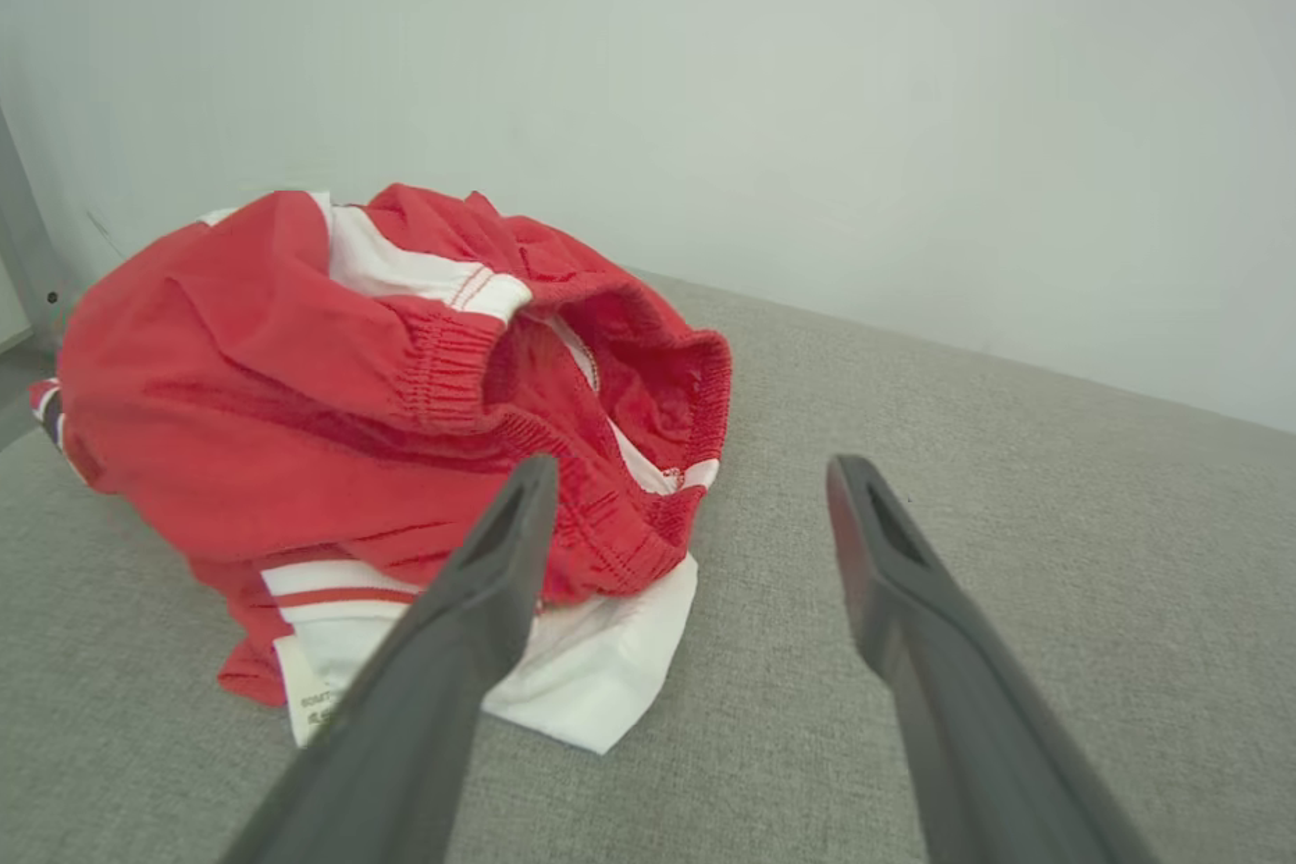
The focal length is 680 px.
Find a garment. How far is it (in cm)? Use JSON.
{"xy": [352, 381], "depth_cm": 16.7}
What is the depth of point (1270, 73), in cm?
46.8
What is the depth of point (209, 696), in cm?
18.4
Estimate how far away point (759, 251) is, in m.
0.60
